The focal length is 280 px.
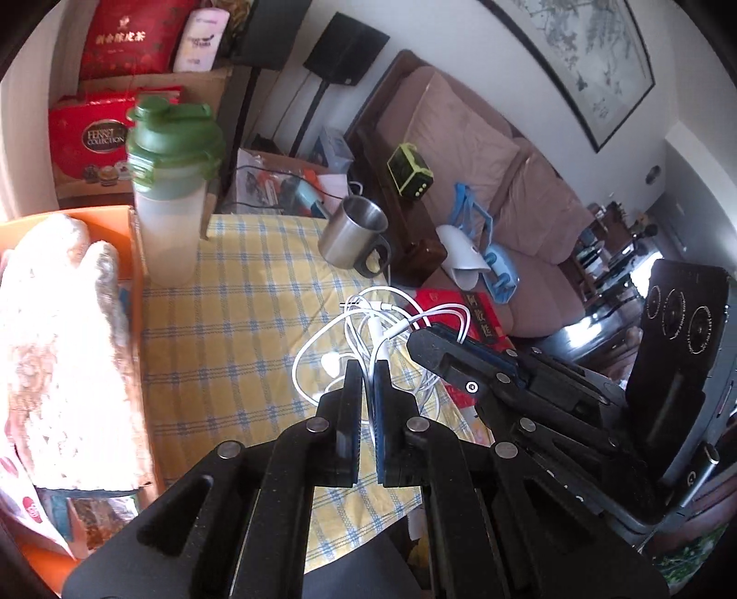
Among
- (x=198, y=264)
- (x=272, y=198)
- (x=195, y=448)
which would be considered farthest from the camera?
(x=272, y=198)

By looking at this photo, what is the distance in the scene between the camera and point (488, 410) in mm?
110

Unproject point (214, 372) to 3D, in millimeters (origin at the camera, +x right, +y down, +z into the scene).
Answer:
(-141, 69, 231)

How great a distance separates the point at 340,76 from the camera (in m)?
0.650

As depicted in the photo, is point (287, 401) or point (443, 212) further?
point (443, 212)

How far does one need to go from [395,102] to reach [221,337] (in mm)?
968

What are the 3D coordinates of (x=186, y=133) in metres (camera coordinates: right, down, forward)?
(-0.117, -0.107, 0.135)

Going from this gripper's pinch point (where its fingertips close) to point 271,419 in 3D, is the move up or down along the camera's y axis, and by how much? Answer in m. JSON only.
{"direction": "down", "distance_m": 0.077}

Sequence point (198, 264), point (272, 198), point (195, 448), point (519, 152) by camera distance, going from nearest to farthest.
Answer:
point (195, 448), point (198, 264), point (272, 198), point (519, 152)

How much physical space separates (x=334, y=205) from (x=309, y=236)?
39.4cm

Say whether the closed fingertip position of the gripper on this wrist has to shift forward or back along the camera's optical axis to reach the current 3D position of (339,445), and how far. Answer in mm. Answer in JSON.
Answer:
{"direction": "back", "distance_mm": 51}

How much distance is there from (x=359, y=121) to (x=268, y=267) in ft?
2.800

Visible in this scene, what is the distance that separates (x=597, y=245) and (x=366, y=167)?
248.2cm

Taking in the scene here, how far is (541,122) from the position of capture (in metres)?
1.113

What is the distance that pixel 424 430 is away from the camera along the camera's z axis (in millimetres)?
83

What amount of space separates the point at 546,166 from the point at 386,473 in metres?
1.647

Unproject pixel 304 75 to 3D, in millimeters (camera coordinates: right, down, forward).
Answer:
(-206, -737, 718)

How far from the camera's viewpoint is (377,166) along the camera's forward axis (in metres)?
0.733

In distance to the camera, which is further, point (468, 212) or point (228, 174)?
point (468, 212)

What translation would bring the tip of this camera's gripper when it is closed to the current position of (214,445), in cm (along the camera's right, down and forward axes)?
(-12.9, 9.2, 6.3)

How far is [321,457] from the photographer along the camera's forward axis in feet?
0.247

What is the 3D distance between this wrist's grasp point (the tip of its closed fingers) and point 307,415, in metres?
0.157

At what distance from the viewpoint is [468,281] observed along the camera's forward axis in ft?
2.852

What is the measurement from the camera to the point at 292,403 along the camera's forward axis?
0.253m

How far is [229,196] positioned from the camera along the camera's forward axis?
1.714 feet

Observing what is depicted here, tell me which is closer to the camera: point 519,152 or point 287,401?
point 287,401

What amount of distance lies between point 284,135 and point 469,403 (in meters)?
1.023
